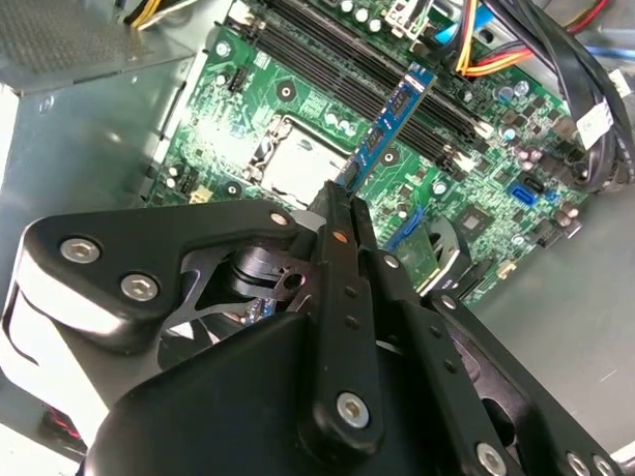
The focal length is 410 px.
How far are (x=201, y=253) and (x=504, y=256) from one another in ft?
0.81

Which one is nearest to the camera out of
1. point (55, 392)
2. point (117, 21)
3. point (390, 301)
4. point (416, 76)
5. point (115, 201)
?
point (55, 392)

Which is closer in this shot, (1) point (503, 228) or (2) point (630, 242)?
(2) point (630, 242)

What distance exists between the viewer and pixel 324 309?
0.283ft

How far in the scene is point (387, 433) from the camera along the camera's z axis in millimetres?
73

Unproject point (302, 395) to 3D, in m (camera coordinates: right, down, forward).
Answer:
(-0.002, 0.027, 0.070)

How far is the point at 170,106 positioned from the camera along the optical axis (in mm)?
257

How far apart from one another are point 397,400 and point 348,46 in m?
0.20

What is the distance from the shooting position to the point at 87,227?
0.08m

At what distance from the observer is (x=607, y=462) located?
8.7 centimetres

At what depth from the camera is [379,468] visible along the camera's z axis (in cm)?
6.6

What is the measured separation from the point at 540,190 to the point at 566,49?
10.4 cm

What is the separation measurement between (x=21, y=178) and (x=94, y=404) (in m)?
0.11

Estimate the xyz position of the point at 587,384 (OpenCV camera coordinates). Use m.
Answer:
(0.132, 0.071, 0.200)

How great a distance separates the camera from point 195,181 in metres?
0.28

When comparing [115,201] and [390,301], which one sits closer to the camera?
[390,301]

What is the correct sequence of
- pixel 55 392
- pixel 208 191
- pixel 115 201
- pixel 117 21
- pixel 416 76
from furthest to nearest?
pixel 208 191 > pixel 115 201 > pixel 117 21 > pixel 416 76 > pixel 55 392

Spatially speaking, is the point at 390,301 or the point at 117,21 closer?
the point at 390,301

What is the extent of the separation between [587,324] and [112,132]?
262 millimetres

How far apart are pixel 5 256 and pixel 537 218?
0.29 metres

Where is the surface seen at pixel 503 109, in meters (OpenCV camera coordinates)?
(0.108, -0.075, 0.239)

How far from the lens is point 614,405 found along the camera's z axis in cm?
18.1

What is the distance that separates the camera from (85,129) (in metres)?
0.17
